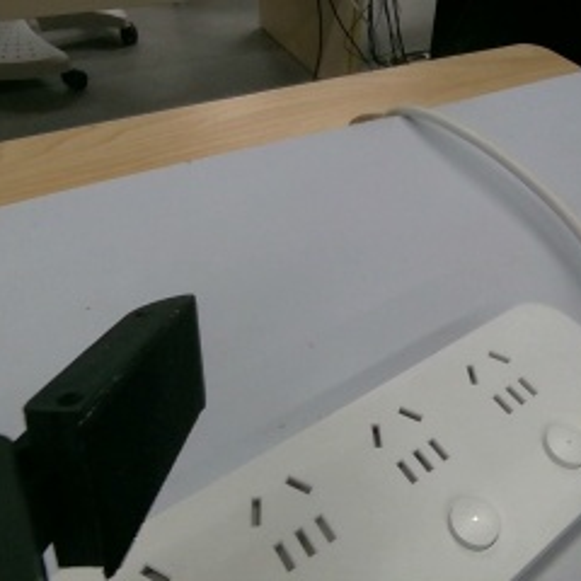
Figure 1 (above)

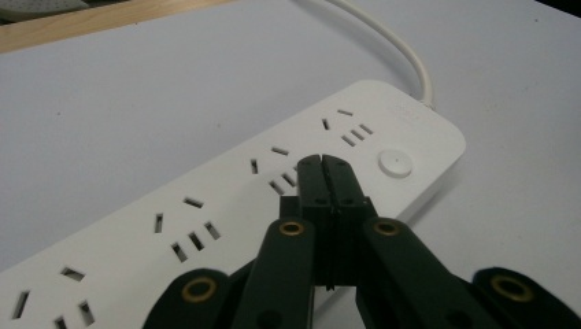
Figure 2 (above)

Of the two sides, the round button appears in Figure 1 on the right.
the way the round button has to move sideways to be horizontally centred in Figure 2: left.
